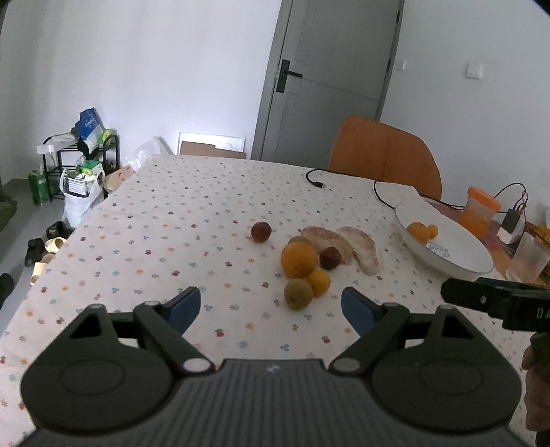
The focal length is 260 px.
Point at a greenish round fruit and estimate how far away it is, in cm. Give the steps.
Pixel: (298, 294)
Edges: (285, 299), (311, 287)
Size in pixels = √((311 − 285)² + (299 − 287)²) = 29 px
True size ≈ 2.5 cm
Depth = focal length × true size ÷ size in pixels = 260 × 2.5 ÷ 29 = 22.4 cm
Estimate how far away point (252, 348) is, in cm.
18.0
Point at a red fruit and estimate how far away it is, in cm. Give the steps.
Pixel: (260, 231)
Edges: (250, 232), (271, 232)
Size in pixels = 271 − 250 = 21 px
True size ≈ 2.4 cm
Depth = focal length × true size ÷ size in pixels = 260 × 2.4 ÷ 21 = 29.7 cm
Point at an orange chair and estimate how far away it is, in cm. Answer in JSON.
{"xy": [384, 157], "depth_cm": 80.7}
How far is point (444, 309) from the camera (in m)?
0.083
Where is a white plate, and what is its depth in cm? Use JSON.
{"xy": [457, 254], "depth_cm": 36.4}
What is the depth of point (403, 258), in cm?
33.0
